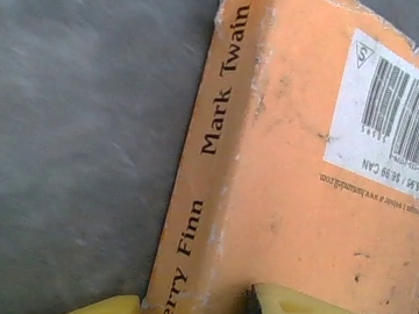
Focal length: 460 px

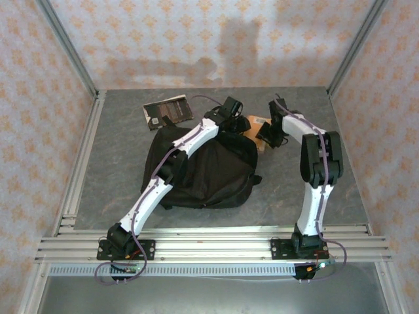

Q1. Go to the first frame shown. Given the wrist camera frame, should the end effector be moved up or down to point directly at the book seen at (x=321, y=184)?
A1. up

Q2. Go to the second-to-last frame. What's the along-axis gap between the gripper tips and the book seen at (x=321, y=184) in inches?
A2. 0.8 in

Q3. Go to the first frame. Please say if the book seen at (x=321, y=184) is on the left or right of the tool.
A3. right

